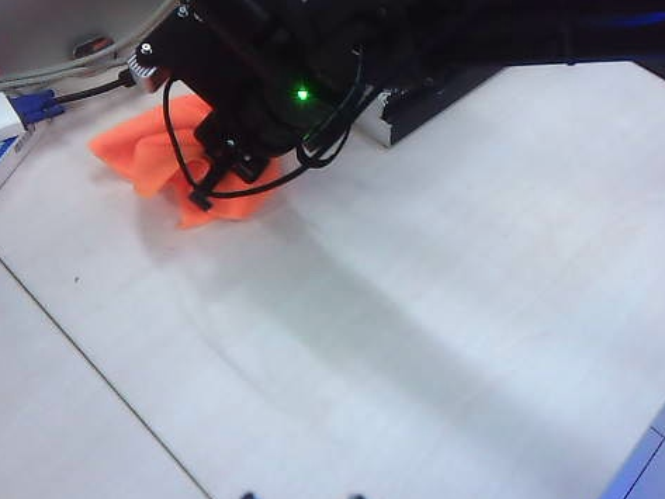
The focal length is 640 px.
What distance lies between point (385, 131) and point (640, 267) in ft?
0.850

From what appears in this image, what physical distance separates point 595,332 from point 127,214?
402mm

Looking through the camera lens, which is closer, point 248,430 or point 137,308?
point 248,430

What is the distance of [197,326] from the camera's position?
49.5cm

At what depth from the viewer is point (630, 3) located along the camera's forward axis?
0.281m

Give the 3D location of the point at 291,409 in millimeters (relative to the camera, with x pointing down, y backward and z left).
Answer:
(115, -461, 29)

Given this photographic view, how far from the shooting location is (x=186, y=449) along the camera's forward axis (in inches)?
17.38

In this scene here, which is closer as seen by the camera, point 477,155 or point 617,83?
point 477,155

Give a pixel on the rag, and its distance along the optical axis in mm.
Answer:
[145, 148], 518 mm

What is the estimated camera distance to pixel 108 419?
45.1cm

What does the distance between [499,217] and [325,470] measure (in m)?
0.274

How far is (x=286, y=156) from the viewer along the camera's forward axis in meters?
0.546

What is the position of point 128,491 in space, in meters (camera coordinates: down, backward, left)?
(0.157, -0.425, 0.132)

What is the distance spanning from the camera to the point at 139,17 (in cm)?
66.3

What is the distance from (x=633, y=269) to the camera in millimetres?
546

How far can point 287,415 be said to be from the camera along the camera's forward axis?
1.501 ft

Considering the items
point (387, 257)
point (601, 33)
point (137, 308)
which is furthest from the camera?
point (387, 257)

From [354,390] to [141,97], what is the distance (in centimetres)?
36.3
